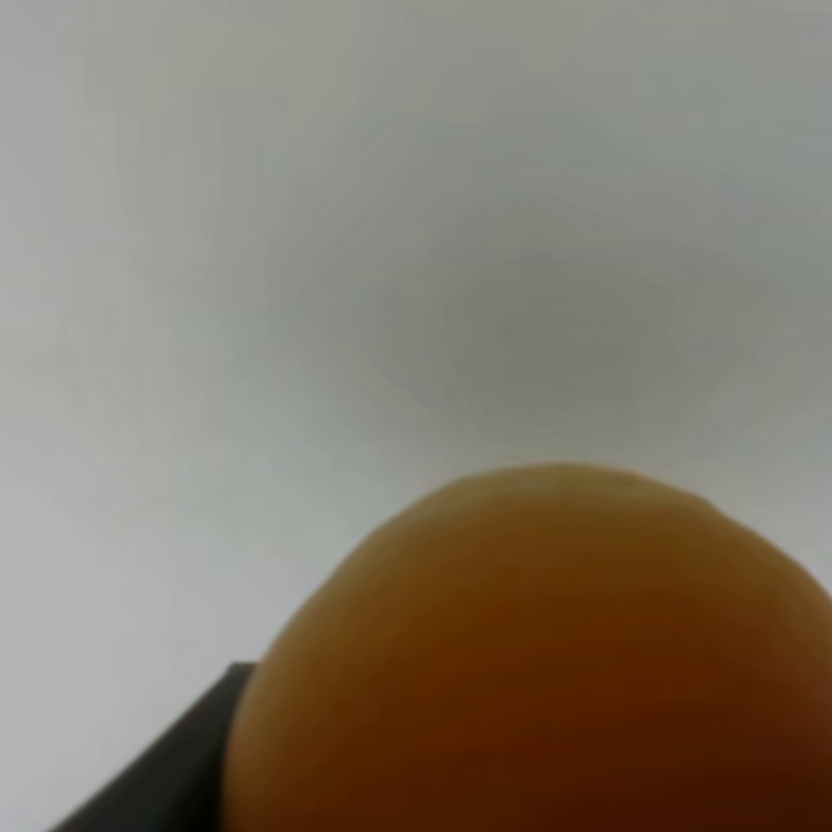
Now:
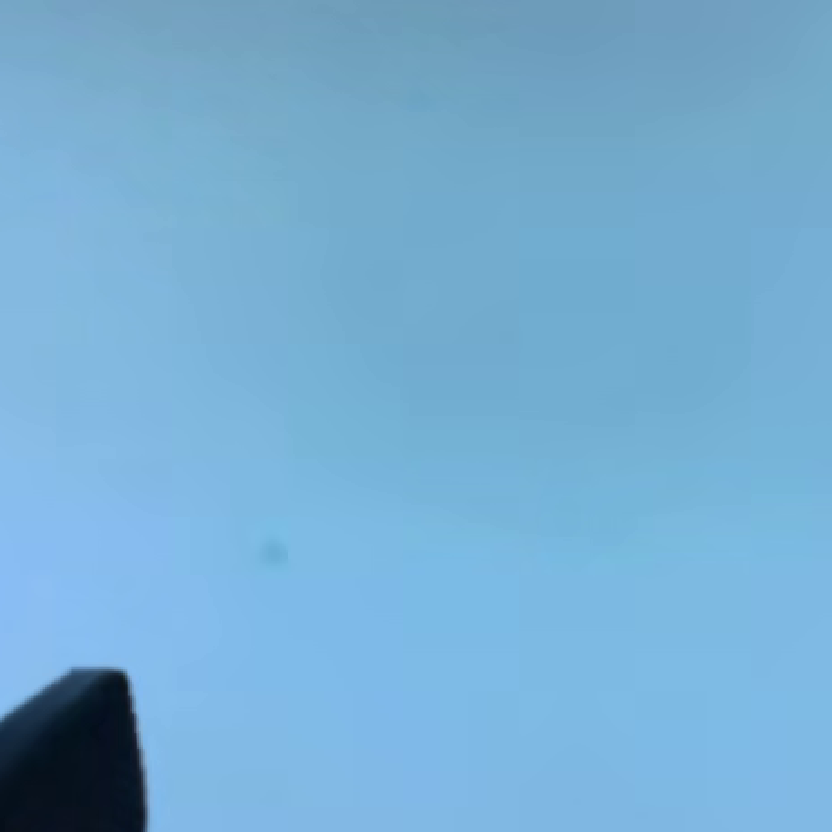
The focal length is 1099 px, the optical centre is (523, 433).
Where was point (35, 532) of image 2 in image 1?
[48, 599]
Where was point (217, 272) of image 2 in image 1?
[304, 151]
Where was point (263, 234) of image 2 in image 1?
[380, 75]
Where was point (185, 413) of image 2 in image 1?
[270, 398]
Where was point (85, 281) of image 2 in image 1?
[71, 182]
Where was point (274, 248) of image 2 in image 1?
[401, 101]
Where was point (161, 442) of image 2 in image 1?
[236, 447]
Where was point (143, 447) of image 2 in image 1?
[207, 457]
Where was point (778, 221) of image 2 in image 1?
out of view
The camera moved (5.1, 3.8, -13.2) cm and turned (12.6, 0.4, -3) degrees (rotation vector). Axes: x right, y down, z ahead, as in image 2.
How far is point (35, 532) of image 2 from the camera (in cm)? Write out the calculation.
Same point in image 1: (48, 599)
Lens distortion: small
Corrected for the turn = (48, 599) rotated by (-12.6, -0.4, 3) degrees = (-4, 832)
Parallax in y = 832 - 532 = 300 px
Pixels from centre = 832 - 433 = 399 px
Depth = (focal length * move down - pixels from centre * move ahead) / parallax = (1099 * 3.8 - 399 * (-13.2)) / 300 = (4176.2 - (-5266.8)) / 300 = 9443 / 300 = 31.5 cm
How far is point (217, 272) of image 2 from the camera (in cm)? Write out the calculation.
Same point in image 1: (304, 151)
Lens distortion: small
Corrected for the turn = (304, 151) rotated by (-12.6, -0.4, 3) degrees = (312, 388)
Parallax in y = 388 - 272 = 116 px
Pixels from centre = 388 - 433 = -45 px
Depth = (focal length * move down - pixels from centre * move ahead) / parallax = (1099 * 3.8 - (-45) * (-13.2)) / 116 = (4176.2 - 594) / 116 = 3582.2 / 116 = 30.9 cm
